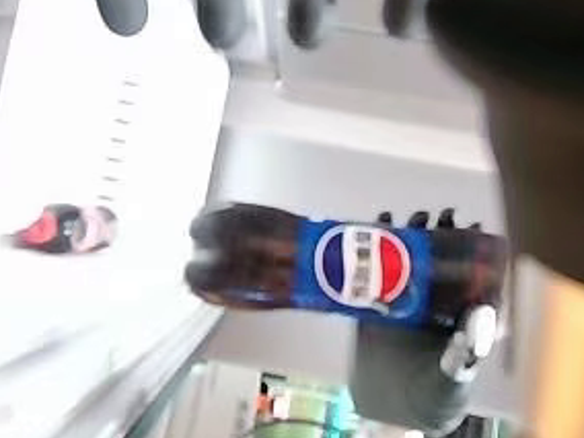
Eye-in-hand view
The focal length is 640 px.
**For this image, determine the depth of the point at (321, 19). I need it in cm.**
18.9 centimeters.

**Identify whichever of the point at (506, 11) and the point at (107, 15) lies farther from the camera.**
The point at (107, 15).

**please estimate depth for the point at (23, 340)
I need it in cm.**
36.2 centimeters.

